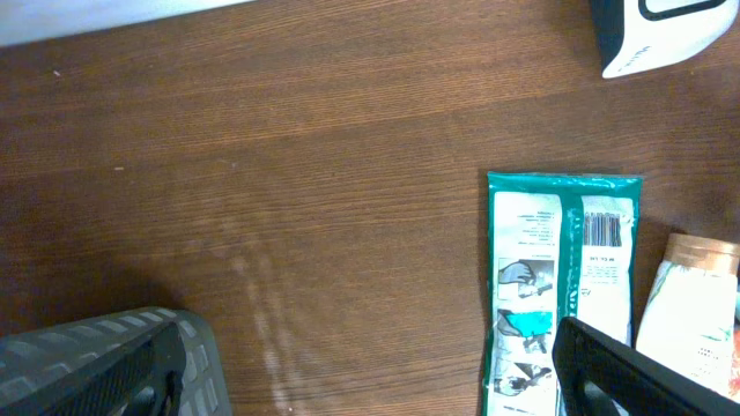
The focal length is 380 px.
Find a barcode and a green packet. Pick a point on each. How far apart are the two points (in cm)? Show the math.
Barcode: pixel (602, 229), depth: about 34.4 cm
Green packet: pixel (563, 217), depth: about 34.6 cm
Difference in the image plane: about 3.8 cm
Depth difference = 34.6 - 34.4 = 0.2 cm
Straight-line distance = sqrt(difference in the image plane^2 + depth difference^2) = sqrt(3.8^2 + 0.2^2) = 3.8 cm
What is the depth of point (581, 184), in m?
0.35
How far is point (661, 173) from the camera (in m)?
0.36
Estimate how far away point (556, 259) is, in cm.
34.5
